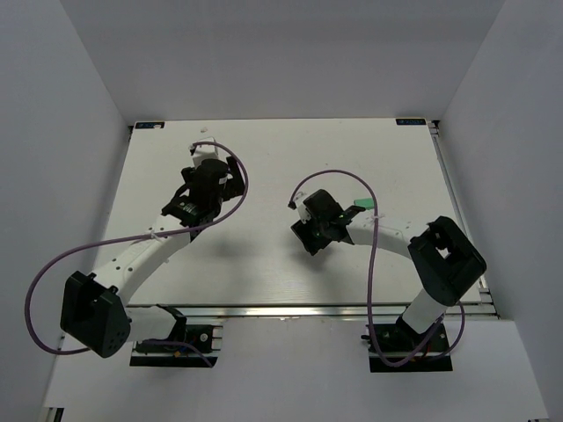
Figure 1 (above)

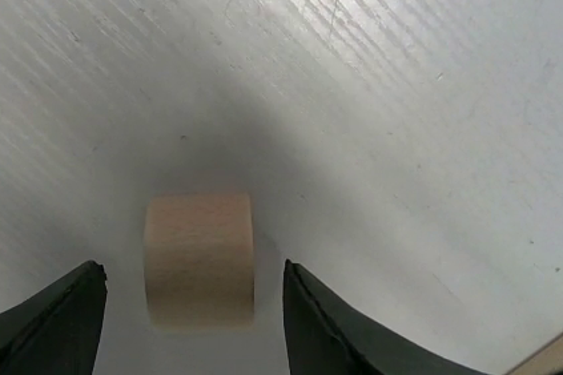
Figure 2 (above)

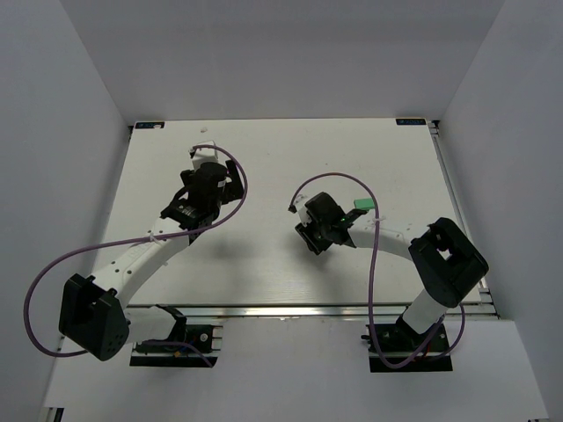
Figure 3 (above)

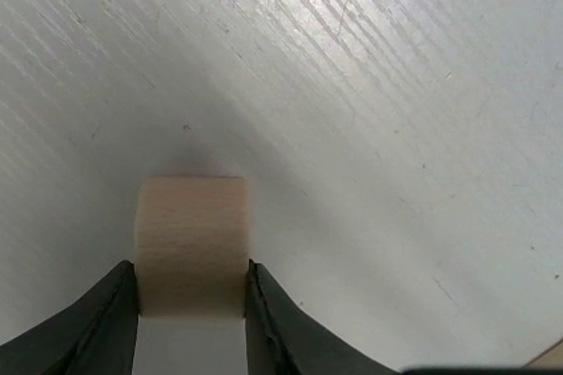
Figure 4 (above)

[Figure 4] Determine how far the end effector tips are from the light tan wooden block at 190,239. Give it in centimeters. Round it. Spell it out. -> Two centimetres.
